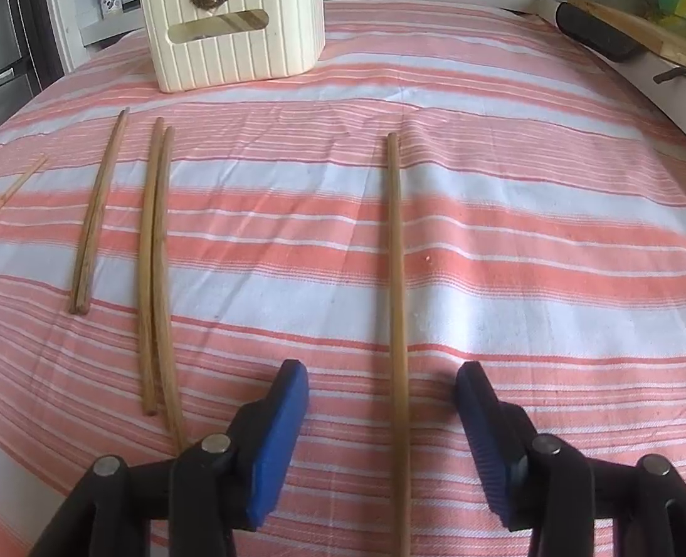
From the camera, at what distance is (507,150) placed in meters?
0.210

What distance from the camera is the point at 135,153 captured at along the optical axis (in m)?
0.236

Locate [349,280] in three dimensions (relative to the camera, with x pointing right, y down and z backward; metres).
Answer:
(0.003, 0.001, -0.154)

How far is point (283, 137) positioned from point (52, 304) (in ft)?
0.549

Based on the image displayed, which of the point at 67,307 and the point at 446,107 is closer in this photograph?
the point at 67,307

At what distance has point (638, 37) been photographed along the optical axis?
262 millimetres

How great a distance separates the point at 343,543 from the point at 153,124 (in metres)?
0.301

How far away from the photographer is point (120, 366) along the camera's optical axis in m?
0.131

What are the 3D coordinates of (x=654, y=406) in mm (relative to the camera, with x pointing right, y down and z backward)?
(113, 49, -102)

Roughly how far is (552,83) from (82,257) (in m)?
0.396

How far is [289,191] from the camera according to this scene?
193 mm

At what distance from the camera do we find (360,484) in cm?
10.1

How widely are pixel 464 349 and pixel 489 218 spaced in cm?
7.3

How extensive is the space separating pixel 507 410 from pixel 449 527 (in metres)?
0.039

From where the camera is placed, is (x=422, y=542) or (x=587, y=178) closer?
(x=422, y=542)

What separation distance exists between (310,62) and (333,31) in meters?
0.153

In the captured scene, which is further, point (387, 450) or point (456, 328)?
point (456, 328)

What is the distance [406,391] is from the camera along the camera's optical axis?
0.119 meters

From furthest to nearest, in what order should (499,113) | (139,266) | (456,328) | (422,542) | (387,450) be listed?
(499,113), (139,266), (456,328), (387,450), (422,542)

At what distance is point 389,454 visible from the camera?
0.350ft

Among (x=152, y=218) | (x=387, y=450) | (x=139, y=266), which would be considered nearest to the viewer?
(x=387, y=450)

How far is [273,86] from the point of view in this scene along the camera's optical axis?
0.959 ft

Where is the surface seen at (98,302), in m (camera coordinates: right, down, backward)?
(-0.114, 0.012, -0.152)
